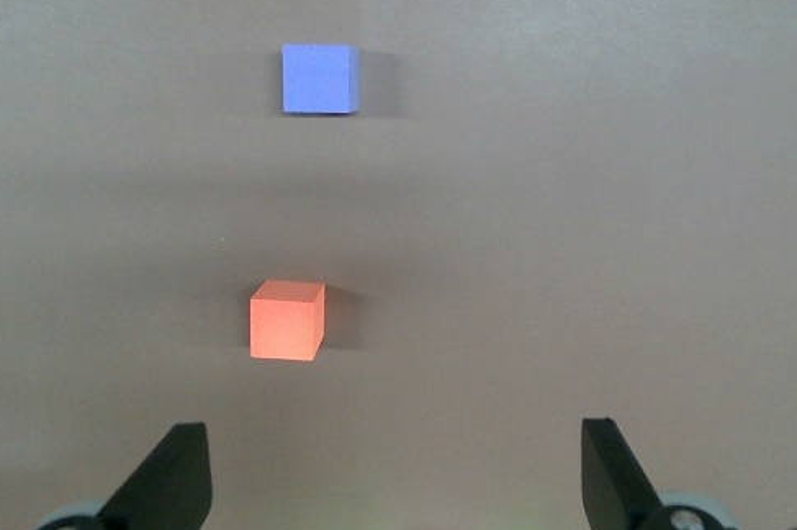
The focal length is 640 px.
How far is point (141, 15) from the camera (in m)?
0.619
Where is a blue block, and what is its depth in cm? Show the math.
Pixel: (323, 74)
Opposite edges: (320, 44), (320, 113)
Size in pixels = 113 − 44 = 69 px
Actual size ≈ 6.1 cm
Depth = focal length × actual size ÷ size in pixels = 640 × 6.1 ÷ 69 = 56.6 cm
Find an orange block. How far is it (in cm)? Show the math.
Pixel: (287, 308)
Opposite edges: (285, 359), (289, 281)
Size in pixels = √((289 − 285)² + (359 − 281)²) = 78 px
Actual size ≈ 7.8 cm
Depth = focal length × actual size ÷ size in pixels = 640 × 7.8 ÷ 78 = 64.0 cm
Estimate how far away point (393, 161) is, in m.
0.640
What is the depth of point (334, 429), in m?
0.698
